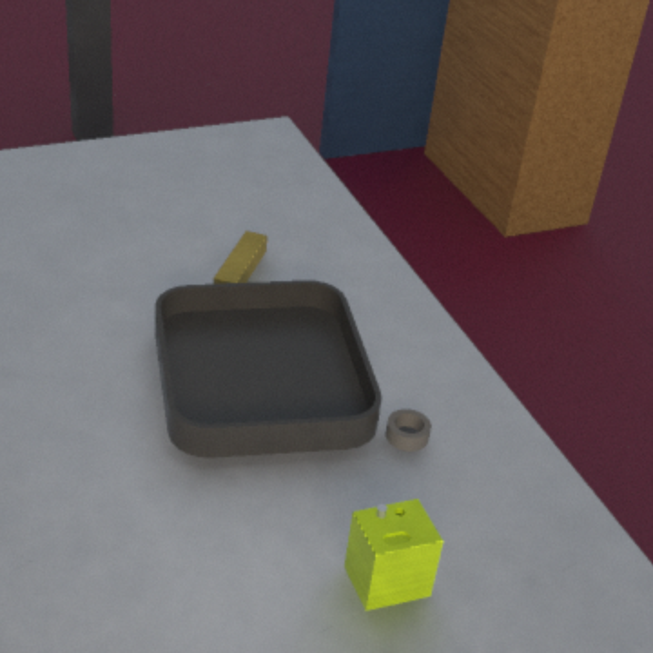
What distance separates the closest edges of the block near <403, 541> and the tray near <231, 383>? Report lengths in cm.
15.0 centimetres.
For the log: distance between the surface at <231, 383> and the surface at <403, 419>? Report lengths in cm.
19.6 centimetres.
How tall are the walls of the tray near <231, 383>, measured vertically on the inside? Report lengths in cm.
3.5 centimetres.
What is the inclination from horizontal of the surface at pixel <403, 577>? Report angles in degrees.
90°.
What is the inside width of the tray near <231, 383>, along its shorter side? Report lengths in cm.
21.8 centimetres.
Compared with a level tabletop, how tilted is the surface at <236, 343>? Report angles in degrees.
0°.
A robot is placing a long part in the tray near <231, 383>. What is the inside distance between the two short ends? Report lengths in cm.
24.4 centimetres.
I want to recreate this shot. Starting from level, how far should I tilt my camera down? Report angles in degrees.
37°.
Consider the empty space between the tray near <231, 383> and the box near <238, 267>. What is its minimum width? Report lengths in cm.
2.1 centimetres.
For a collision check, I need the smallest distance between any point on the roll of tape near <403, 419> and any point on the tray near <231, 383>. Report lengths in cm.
1.0 centimetres.
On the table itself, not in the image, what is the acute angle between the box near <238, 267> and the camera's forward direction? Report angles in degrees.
12°.
